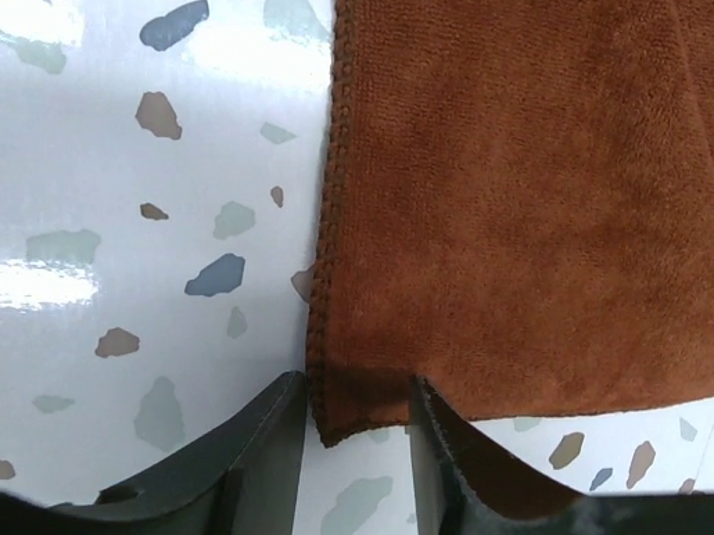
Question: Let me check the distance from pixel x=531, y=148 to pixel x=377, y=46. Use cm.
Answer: 5.0 cm

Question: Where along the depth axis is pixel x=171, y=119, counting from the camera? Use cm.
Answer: 12.7 cm

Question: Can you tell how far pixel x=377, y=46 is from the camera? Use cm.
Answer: 13.2 cm

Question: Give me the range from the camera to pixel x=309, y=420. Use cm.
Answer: 15.6 cm

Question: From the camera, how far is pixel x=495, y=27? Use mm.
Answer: 136 mm

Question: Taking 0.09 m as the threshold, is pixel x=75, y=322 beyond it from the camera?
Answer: Yes

